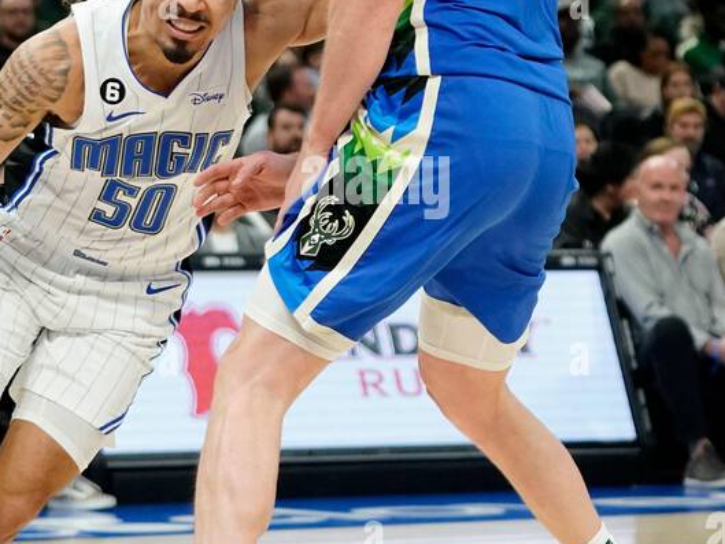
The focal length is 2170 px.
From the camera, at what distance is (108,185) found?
4.82m

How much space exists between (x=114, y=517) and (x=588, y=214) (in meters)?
3.25

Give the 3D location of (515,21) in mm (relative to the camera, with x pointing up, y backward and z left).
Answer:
(498, -4313, -305)

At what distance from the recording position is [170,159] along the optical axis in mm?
4797

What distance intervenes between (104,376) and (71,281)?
24 centimetres

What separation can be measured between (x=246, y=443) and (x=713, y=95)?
9110mm

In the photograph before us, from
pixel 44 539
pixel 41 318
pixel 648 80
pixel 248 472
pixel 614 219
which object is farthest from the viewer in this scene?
pixel 648 80

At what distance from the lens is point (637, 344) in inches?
414

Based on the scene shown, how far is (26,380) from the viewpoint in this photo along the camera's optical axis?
4805 millimetres

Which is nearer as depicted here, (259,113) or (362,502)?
(362,502)

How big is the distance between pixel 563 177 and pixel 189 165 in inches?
36.4

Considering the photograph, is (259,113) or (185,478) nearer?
(185,478)

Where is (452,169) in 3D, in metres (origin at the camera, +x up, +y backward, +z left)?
(0.20, -4.14, -0.17)

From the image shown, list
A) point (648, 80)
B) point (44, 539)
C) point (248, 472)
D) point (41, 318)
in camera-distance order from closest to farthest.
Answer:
point (248, 472) < point (41, 318) < point (44, 539) < point (648, 80)

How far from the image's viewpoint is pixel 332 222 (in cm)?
415

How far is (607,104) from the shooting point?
41.5 ft

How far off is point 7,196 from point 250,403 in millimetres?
1325

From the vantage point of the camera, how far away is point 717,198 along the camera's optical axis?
12.2 meters

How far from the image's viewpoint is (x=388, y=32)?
4.03 m

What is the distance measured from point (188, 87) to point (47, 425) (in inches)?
31.2

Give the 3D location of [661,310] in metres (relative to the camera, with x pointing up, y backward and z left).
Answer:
(-0.18, -10.48, -1.44)

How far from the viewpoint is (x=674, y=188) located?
1056 centimetres

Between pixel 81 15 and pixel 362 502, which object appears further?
pixel 362 502
